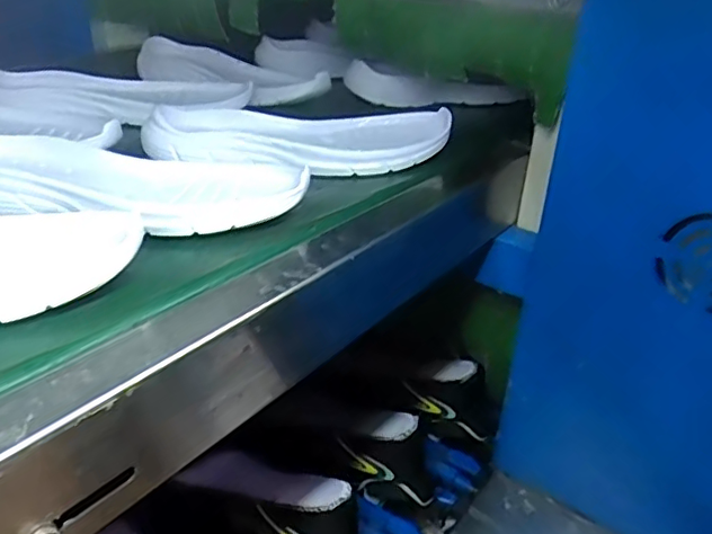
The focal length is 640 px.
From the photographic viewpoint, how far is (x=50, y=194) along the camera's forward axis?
46.5 cm

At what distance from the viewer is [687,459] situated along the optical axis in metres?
0.699

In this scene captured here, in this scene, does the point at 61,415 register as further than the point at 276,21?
No

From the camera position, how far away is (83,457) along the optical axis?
654 millimetres

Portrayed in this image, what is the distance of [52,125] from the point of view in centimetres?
62.3

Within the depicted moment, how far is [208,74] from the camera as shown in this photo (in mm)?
804

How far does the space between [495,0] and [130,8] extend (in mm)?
601

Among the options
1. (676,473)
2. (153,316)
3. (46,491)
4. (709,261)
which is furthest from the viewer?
(676,473)

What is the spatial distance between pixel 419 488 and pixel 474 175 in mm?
363

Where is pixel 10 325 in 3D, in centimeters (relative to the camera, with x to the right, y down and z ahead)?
(-18.9, 3.2, 35.1)

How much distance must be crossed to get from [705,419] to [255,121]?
553 millimetres

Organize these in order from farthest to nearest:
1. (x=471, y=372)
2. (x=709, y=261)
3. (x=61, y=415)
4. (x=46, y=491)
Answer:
(x=471, y=372)
(x=46, y=491)
(x=709, y=261)
(x=61, y=415)

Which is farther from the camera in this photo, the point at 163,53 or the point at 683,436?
the point at 163,53

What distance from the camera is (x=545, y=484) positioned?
30.51 inches

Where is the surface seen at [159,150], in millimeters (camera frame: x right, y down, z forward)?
(-172, -102, 561)

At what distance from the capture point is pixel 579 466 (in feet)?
2.454

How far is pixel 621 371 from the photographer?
66.2 centimetres

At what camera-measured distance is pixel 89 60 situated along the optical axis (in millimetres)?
1069

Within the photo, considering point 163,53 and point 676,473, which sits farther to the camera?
point 163,53

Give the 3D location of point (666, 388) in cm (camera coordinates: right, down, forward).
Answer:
(31.8, 12.4, 65.7)

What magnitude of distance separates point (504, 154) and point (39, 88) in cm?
49.7

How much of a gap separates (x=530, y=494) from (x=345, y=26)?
23.32 inches

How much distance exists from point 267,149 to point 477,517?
0.476 meters
